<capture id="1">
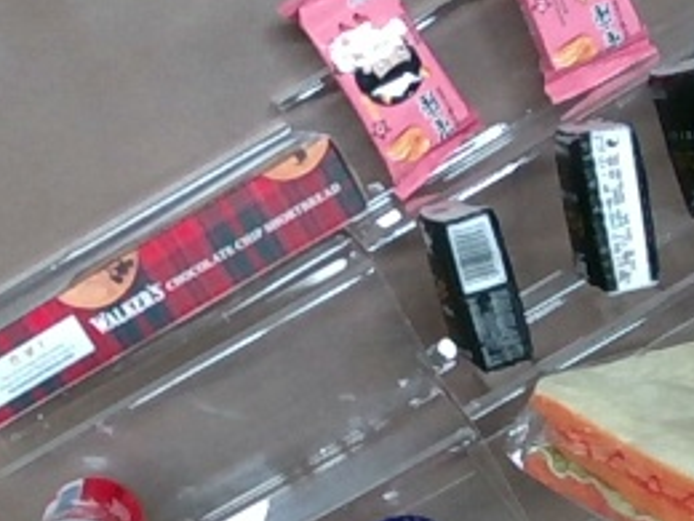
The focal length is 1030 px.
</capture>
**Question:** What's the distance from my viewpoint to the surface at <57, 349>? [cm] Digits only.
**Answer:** 47.8

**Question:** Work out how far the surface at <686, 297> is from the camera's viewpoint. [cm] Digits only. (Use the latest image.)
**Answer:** 49.4

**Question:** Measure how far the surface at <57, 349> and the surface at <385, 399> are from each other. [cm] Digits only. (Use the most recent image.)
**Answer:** 20.3

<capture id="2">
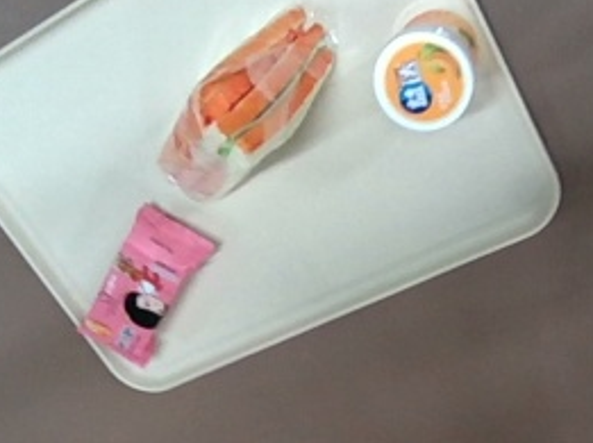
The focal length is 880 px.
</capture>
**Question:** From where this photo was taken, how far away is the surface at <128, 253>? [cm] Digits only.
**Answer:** 63.3

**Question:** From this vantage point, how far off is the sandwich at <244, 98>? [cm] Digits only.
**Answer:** 50.2

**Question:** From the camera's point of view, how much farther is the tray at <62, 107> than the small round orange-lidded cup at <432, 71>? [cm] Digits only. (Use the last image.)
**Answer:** 15.7

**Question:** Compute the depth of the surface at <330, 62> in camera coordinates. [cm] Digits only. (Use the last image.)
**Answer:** 57.6

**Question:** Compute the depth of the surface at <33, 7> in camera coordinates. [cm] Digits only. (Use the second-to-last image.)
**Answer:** 57.0

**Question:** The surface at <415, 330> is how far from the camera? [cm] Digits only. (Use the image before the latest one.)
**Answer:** 59.6

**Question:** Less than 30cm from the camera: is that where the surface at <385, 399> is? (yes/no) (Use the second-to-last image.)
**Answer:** no

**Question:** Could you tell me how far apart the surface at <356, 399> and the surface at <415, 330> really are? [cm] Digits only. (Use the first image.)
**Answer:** 5.3

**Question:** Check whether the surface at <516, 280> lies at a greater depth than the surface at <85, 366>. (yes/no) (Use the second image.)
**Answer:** no

